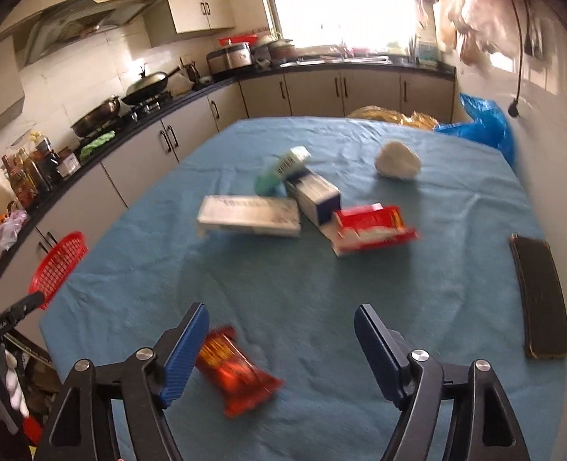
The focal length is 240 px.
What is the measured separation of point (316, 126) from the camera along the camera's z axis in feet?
1.650

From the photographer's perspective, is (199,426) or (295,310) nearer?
(199,426)

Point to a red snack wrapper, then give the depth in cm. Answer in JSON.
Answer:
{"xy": [235, 370], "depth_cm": 14.0}

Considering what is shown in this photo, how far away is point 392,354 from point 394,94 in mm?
1532

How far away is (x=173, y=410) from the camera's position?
14.0cm

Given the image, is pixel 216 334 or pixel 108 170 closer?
pixel 216 334

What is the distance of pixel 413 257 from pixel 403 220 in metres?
0.056

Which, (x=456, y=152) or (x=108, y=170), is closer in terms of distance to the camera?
(x=456, y=152)

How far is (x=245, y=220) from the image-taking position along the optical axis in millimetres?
255

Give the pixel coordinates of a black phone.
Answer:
(540, 297)

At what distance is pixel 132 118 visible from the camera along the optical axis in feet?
3.146

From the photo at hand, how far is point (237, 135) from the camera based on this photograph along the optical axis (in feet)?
1.795

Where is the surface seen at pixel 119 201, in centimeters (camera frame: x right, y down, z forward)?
(-73.8, -14.0, 87.7)

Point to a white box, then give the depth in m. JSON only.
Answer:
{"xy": [247, 216], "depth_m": 0.261}

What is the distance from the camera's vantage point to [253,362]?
17.0cm

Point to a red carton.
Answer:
[370, 227]

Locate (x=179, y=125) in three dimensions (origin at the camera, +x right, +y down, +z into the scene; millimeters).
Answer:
(-562, -583, 1113)

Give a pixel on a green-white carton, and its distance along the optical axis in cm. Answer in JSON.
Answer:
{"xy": [282, 167], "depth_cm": 27.3}

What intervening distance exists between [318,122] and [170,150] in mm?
905

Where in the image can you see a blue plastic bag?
(482, 125)

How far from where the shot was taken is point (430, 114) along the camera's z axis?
1.126 m

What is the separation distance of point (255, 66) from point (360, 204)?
1818 millimetres

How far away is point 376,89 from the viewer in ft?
3.885
